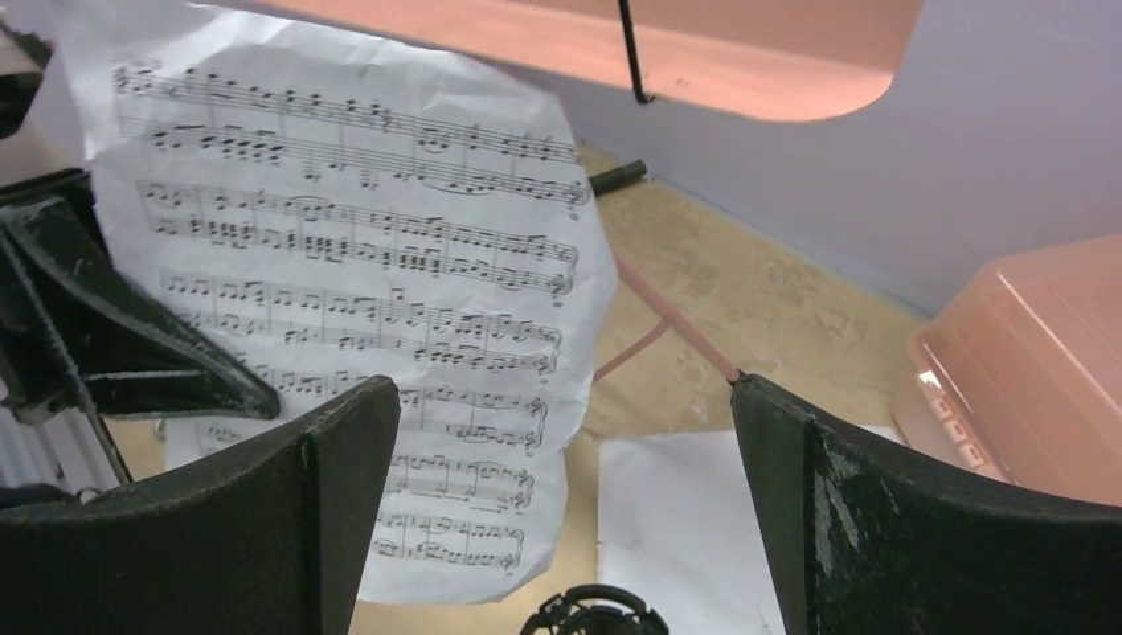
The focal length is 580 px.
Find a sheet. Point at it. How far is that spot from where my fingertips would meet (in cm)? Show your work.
Where the fingertips would meet: pixel (565, 385), depth ~ 15.0 cm
Sheet: pixel (348, 205), depth ~ 22.5 cm
Forward = object depth - fingertip depth = 22.5 - 15.0 = 7.5 cm
Right of the fingertips ~ -8.6 cm
Down from the fingertips ~ -6.3 cm
Total distance = sqrt(forward**2 + right**2 + down**2) = sqrt(7.5**2 + (-8.6)**2 + (-6.3)**2) = 13.0 cm
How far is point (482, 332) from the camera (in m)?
0.252
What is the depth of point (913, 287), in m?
0.626
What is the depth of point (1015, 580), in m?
0.056
